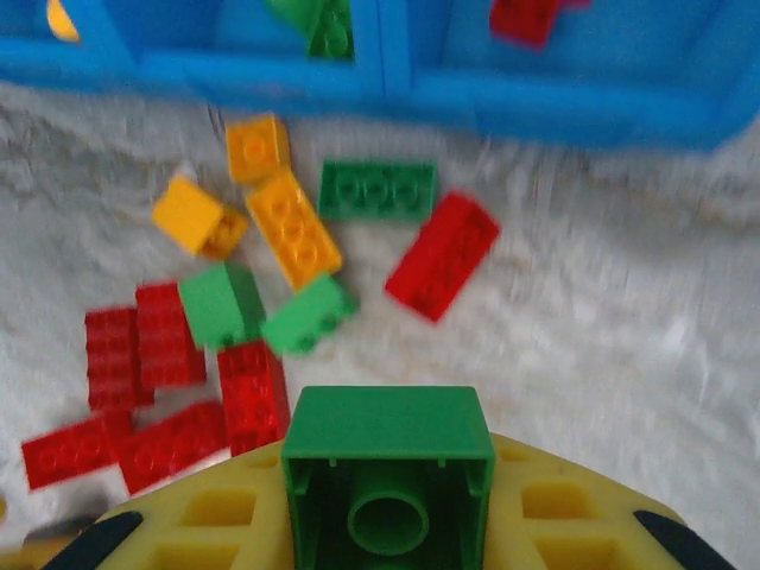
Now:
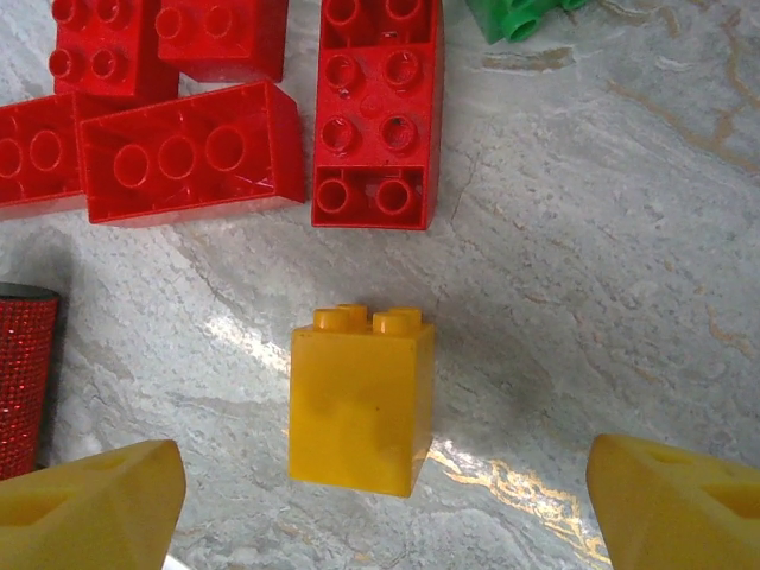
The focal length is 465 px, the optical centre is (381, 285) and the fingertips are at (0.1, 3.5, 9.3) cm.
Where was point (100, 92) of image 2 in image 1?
[116, 411]
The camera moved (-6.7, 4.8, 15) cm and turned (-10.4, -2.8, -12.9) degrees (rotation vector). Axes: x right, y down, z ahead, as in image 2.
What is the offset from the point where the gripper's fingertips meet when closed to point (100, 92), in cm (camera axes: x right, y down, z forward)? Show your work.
Same point in image 1: (116, 411)
Lens distortion: small
Without the rotation = (116, 411) rotated by (10.4, 2.8, 12.9) degrees = (139, 266)
Parallax in y = 266 - 92 = 174 px
Pixels from centre = 266 - 285 = -19 px
Depth = (focal length * move down - pixels from centre * move ahead) / parallax = (465 * 4.8 - (-19) * 15) / 174 = (2232 - (-285)) / 174 = 2517 / 174 = 14.5 cm
Right of the camera ≈ -8.9 cm
Down from the camera ≈ -6.1 cm
Offset = (right, down, depth) - fingertips = (-8.9, -6.1, 14.5) - (0.1, 3.5, 9.3) = (-9.0, -9.6, 5.2) cm
Between the fingers? no
